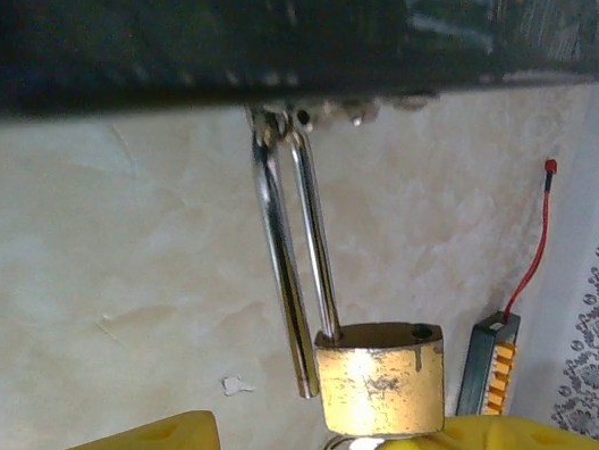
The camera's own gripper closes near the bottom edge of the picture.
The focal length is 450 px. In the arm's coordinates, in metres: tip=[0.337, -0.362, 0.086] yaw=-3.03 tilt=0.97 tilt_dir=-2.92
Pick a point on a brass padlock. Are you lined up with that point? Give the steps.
Brass padlock: pixel (379, 383)
Where the gripper would land if lowered straight down: (162, 341)
Error right in the image ≈ 0.012 m
Error up in the image ≈ 0.007 m (measured parallel to the ground, though from here the point appears below the landing spot)
Image right, in the arm's axes = (cos(yaw), sin(yaw)) = (cos(-3.03), sin(-3.03)) = (-0.994, -0.111)
Image up, in the arm's axes = (-sin(yaw), cos(yaw)) = (0.111, -0.994)
Move = error right × image right + error up × image up = 0.012 × (-0.994, -0.111) + 0.007 × (0.111, -0.994) = (-0.011, -0.008) m
Target = tip + move = (0.337, -0.362) + (-0.011, -0.008) = (0.326, -0.370) m
Length of the move = √((-0.011)² + (-0.008)²) = 0.014 m
Lined up (within 0.02 m)? 0.014 < 0.02, so yes
